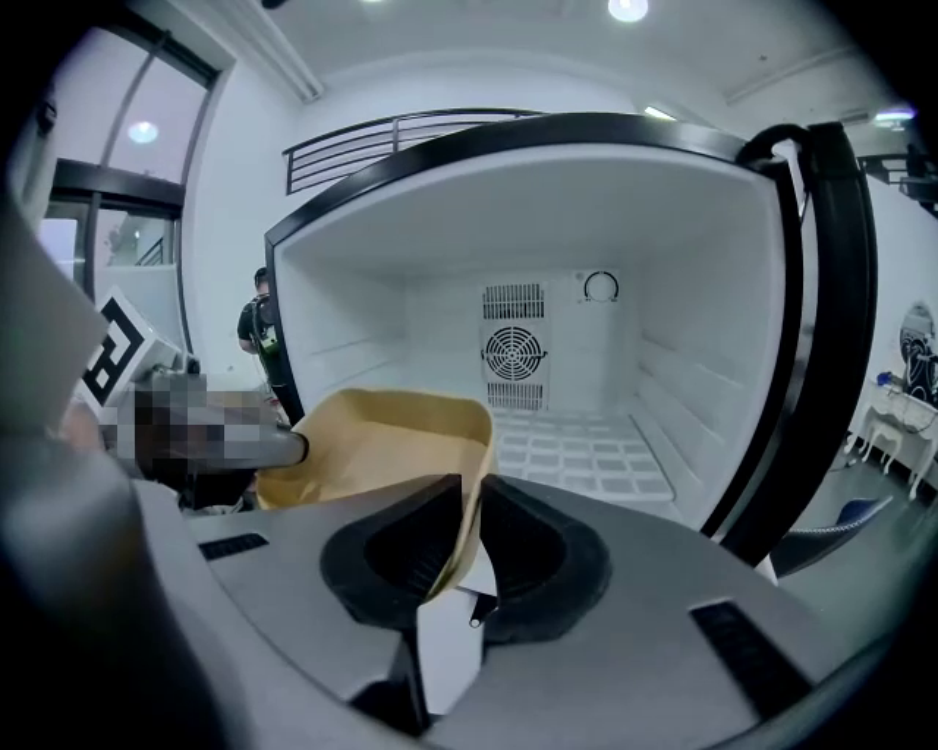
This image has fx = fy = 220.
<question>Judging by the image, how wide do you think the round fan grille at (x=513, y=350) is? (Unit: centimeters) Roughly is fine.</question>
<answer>8 cm or so.</answer>
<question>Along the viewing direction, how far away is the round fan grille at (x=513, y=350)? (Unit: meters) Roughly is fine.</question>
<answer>Estimated at 0.31 m.</answer>
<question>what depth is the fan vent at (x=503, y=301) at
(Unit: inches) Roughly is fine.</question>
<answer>12 in.</answer>
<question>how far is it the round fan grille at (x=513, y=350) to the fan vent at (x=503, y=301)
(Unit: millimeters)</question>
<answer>approx 73 mm</answer>
